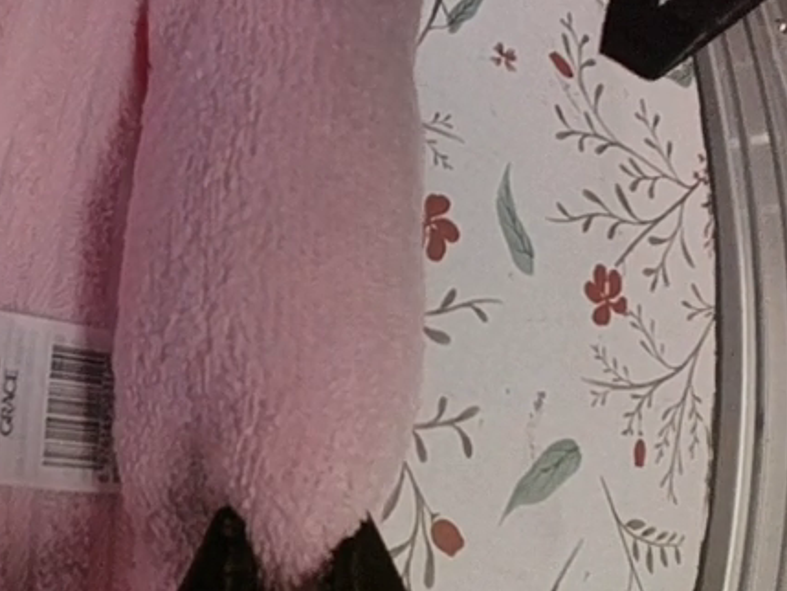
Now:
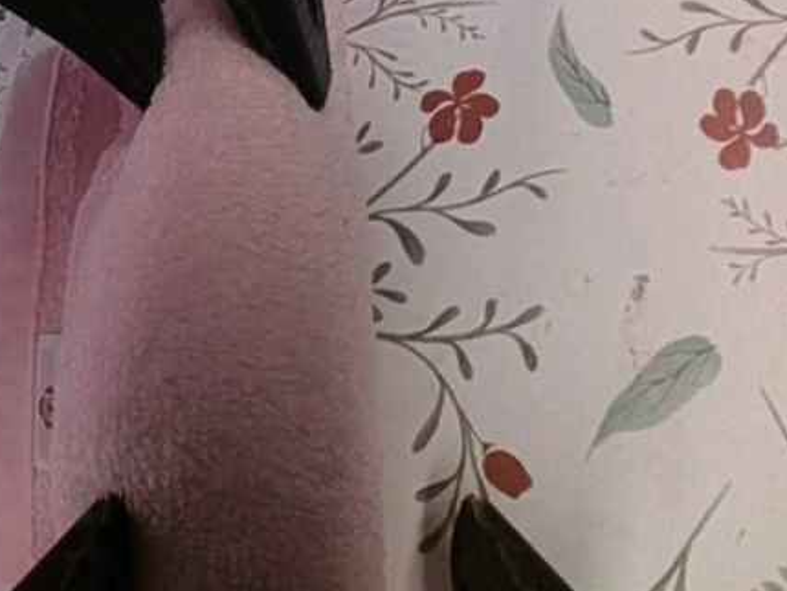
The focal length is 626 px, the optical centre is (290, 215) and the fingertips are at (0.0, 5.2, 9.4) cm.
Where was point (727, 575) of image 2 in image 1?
out of view
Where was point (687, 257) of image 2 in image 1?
[568, 383]
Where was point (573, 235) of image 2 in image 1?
[501, 355]
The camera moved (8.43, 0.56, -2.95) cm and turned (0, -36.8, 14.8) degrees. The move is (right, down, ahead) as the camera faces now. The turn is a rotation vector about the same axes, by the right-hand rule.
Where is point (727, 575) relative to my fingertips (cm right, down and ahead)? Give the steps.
In image 1: out of view, so can't triangulate
Depth ≈ 8.3 cm
Right of the camera ≈ 8.1 cm
Down from the camera ≈ 6.7 cm
From the fingertips = (right, down, depth) - fingertips = (8.1, 6.7, 8.3) - (0.0, 5.2, 9.4) = (8.1, 1.5, -1.1) cm
Would closing now pinch that exact spot? no
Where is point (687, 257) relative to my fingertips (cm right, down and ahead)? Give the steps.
In image 1: (568, 383)
Lens distortion: large, but it has little effect on this depth
Corrected for the turn = (568, 383) rotated by (0, 36.8, -14.8) degrees = (1497, 305)
Shift in x = 1497 - 687 = 810 px
Pixels from centre = 1497 - 290 = 1207 px
Depth = (focal length × move right - pixels from centre × move ahead) / shift = (626 × 8.43 - 1207 × (-2.95)) / 810 = (5277.18 - (-3560.65)) / 810 = 8837.83 / 810 = 10.9 cm
Right of the camera ≈ 8.0 cm
Down from the camera ≈ 0.9 cm
From the fingertips = (right, down, depth) - fingertips = (8.0, 0.9, 10.9) - (0.0, 5.2, 9.4) = (8.0, -4.3, 1.5) cm
Would closing now pinch that exact spot? no
